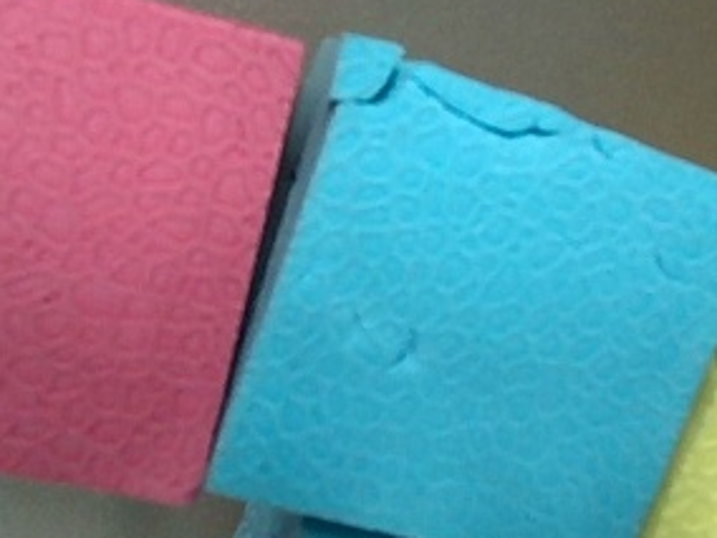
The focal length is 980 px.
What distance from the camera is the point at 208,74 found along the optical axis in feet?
0.378

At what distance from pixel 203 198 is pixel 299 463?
0.114ft

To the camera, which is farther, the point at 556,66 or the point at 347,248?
the point at 556,66

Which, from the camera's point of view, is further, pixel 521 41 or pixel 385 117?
pixel 521 41

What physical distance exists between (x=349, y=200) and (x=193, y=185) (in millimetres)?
18

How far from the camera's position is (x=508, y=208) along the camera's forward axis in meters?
0.120

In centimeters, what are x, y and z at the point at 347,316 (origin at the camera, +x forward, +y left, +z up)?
(12.1, 0.1, -0.6)

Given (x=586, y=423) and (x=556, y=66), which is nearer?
(x=586, y=423)

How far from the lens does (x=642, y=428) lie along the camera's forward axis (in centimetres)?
12.8

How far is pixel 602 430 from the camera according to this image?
12.7 centimetres

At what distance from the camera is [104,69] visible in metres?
0.114

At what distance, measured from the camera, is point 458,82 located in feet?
0.381

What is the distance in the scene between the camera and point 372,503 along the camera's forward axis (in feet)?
0.414

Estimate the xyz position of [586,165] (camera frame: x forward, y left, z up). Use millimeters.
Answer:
(120, -29, 13)

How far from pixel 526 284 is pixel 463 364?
1.3 centimetres

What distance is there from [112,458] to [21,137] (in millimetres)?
39

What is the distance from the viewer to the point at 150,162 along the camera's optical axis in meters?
0.117
